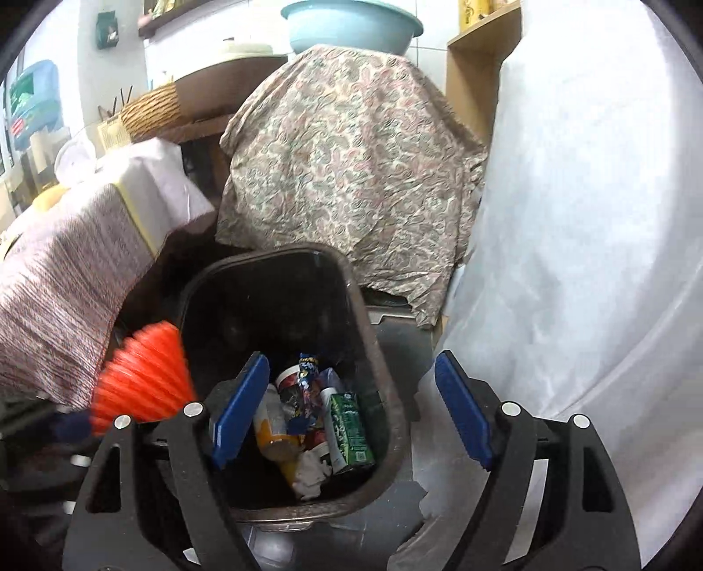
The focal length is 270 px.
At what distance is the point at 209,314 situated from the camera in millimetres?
337

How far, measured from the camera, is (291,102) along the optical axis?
0.43 meters

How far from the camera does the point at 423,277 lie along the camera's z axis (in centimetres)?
67.3

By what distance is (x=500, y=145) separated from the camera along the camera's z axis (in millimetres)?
243

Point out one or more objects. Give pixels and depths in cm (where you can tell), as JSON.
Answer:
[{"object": "green carton", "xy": [349, 428], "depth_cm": 34.0}, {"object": "blue wrapper", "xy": [307, 382], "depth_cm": 42.5}, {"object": "striped pinkish cloth", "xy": [66, 281]}, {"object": "bin", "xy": [382, 369], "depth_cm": 21.7}, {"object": "floral cloth", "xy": [346, 158], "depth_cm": 49.7}, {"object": "yellow bottle", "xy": [275, 432], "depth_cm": 33.7}]

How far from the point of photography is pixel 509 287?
0.714 feet

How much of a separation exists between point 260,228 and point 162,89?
0.54 metres

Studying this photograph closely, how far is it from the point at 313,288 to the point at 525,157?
0.30m

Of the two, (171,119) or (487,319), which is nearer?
(487,319)

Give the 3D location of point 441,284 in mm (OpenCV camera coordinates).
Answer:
(229, 2, 665)

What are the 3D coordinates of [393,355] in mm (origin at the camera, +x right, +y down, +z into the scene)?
(126, 216, 796)

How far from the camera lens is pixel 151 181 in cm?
23.2

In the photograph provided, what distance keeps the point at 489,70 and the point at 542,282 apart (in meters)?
0.87

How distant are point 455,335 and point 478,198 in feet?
1.34

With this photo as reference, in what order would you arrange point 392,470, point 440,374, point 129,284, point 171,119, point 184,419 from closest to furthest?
point 184,419, point 440,374, point 392,470, point 129,284, point 171,119

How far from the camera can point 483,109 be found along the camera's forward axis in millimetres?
703

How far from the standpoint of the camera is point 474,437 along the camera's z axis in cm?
6.9

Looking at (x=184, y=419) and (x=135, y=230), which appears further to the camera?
(x=135, y=230)
